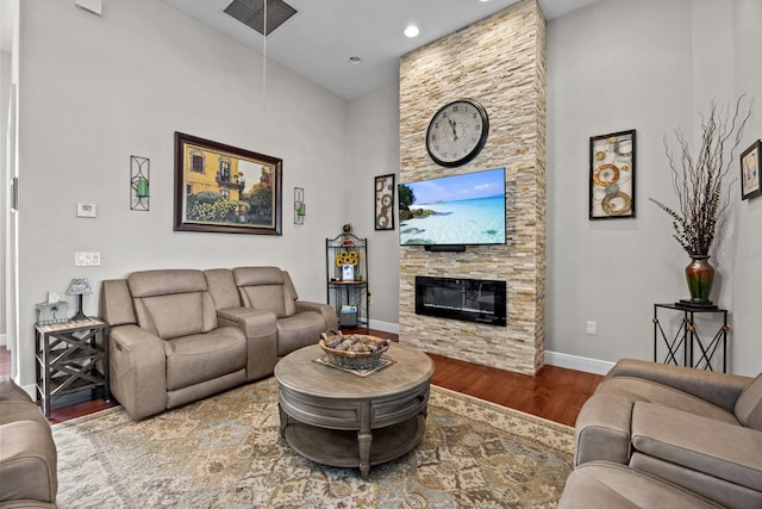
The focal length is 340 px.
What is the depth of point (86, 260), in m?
2.791
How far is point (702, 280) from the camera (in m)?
2.500
